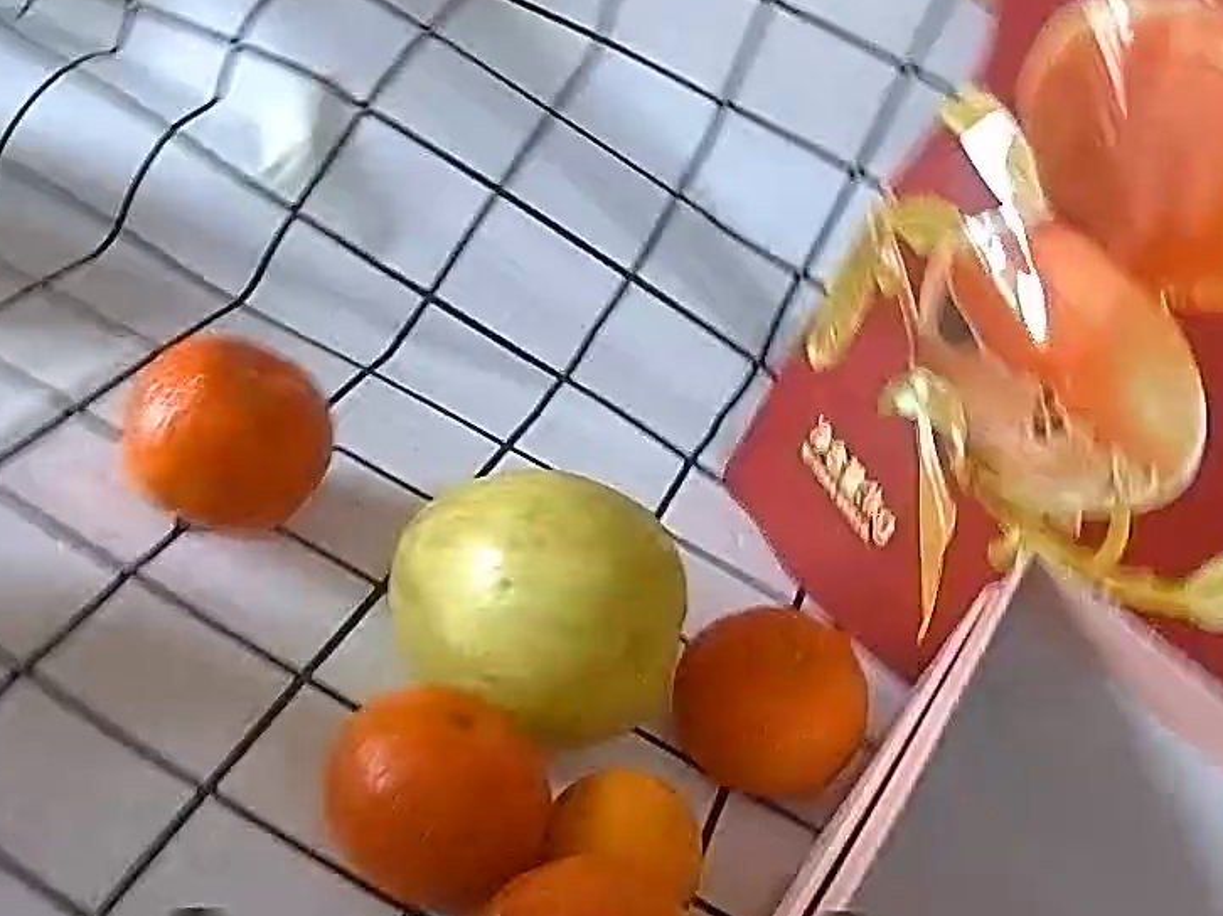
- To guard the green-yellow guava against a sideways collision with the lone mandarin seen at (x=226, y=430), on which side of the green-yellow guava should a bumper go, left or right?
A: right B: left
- B
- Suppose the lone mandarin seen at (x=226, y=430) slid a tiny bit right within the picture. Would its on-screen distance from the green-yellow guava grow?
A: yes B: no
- B
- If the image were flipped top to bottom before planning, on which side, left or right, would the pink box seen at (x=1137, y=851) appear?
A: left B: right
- B
